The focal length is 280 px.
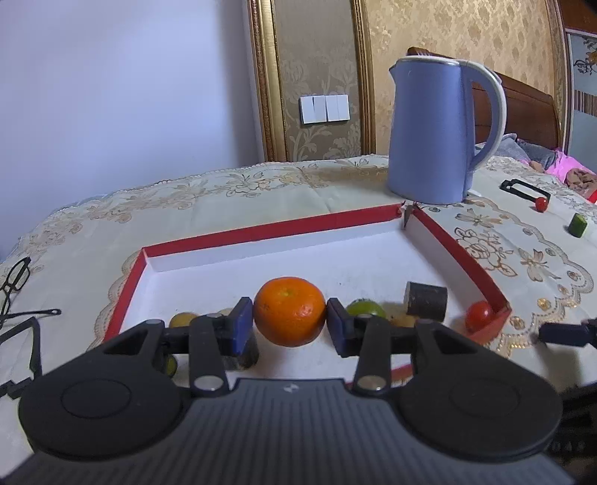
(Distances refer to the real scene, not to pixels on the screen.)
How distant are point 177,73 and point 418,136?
2.412 feet

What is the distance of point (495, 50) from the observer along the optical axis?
97.7 centimetres

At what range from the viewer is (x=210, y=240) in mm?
290

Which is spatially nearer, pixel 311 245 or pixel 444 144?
pixel 311 245

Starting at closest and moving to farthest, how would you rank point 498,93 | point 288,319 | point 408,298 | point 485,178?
point 288,319 < point 408,298 < point 498,93 < point 485,178

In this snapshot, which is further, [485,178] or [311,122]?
[311,122]

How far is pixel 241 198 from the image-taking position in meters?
0.455

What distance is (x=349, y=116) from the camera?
2.838 ft

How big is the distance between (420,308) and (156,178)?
34.35 inches

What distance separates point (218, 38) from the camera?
0.696m

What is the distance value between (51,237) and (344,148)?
2.934ft

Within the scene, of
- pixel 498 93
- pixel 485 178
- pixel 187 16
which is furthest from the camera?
pixel 187 16

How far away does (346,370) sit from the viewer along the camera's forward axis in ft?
0.580

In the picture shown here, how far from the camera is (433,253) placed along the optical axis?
0.878 ft

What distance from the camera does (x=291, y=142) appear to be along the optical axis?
0.848 meters

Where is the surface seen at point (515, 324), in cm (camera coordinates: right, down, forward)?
(20.1, 7.9, 18.0)

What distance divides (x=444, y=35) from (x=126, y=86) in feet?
4.252

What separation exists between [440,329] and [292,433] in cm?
6.4

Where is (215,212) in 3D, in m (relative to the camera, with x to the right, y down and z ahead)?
(-0.116, -0.036, 0.420)

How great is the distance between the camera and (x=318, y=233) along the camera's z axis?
0.306 m

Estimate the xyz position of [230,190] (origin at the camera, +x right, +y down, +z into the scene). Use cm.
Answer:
(-10.9, -8.2, 48.8)

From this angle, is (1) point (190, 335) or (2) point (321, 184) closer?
(1) point (190, 335)

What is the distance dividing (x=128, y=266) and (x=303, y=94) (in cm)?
71.9
